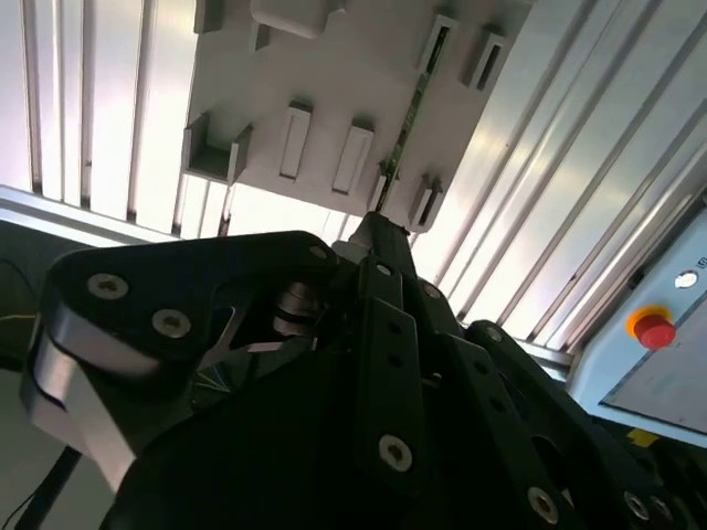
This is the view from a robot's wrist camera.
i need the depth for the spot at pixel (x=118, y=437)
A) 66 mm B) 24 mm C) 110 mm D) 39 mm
A
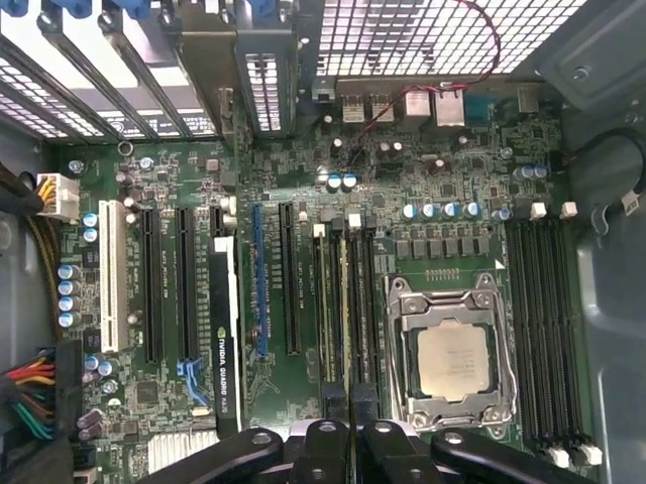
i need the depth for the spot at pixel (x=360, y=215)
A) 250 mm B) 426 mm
A
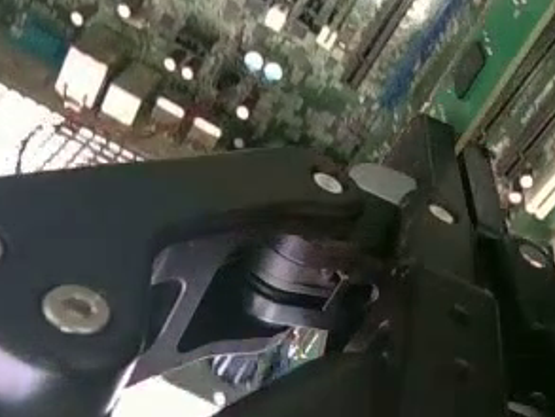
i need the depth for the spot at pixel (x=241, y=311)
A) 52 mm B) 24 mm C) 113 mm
C
